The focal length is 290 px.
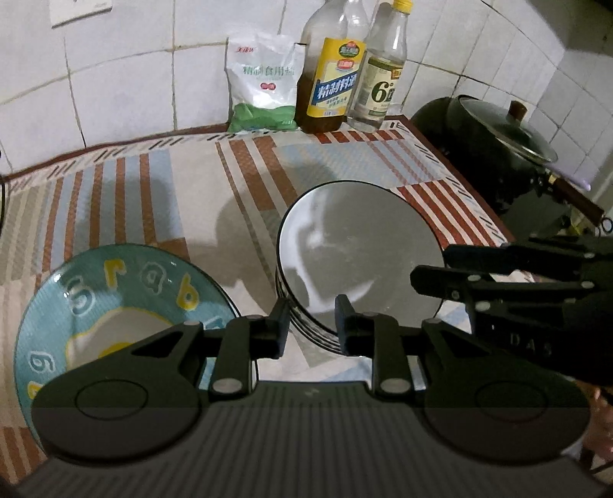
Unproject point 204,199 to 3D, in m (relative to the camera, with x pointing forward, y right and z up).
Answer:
(0.310, -0.120, 0.044)

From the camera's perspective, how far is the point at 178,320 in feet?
0.653

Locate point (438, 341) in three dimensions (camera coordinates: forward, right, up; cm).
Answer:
(7.8, 4.0, -3.2)

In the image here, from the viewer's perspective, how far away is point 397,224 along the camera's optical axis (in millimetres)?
200

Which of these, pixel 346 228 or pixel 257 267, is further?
pixel 257 267

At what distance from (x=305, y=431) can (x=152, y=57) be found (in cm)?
41.7

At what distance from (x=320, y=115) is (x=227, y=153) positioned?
6.13 inches

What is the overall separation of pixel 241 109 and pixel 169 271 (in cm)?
27.2

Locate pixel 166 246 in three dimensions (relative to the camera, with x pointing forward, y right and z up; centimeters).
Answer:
(26.3, -14.4, -0.9)

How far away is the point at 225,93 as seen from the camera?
0.382m

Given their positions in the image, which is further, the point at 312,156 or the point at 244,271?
the point at 312,156

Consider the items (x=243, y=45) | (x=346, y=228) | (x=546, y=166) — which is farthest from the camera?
(x=546, y=166)

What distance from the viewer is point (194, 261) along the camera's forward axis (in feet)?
0.855

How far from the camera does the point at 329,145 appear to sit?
42.5 centimetres

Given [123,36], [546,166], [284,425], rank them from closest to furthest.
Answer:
[284,425], [123,36], [546,166]

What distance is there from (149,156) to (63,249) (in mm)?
171

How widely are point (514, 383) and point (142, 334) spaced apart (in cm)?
22.9

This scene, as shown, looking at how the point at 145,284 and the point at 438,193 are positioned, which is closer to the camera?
the point at 145,284

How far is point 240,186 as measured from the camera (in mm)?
332

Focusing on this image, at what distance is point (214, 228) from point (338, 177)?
7.15 inches

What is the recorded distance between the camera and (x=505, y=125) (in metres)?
0.426

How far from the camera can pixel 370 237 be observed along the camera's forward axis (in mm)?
202

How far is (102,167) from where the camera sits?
304mm
